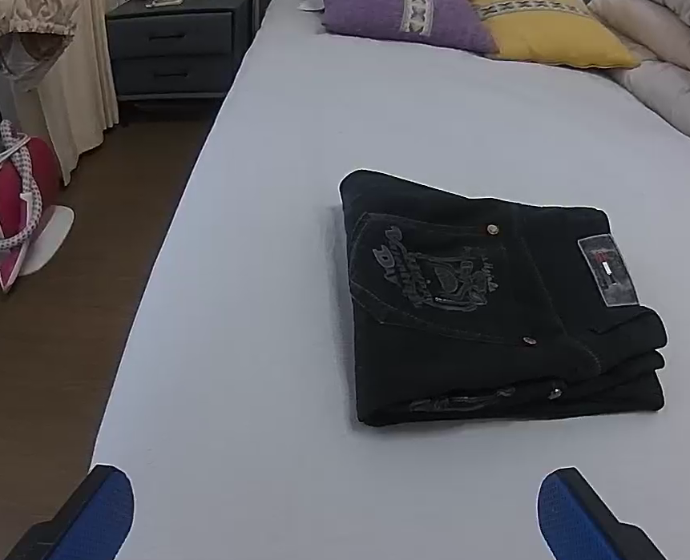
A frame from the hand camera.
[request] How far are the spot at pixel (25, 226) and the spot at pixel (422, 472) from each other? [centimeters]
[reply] 129.3 centimeters
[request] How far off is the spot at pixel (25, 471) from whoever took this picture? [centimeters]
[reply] 81.1 centimeters
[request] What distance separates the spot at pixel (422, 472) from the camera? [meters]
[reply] 0.252 meters
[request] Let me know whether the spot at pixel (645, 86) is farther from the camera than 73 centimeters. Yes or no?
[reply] yes
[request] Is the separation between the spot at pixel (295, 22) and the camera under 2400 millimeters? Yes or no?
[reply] yes
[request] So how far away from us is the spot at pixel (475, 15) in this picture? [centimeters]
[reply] 102.1 centimeters
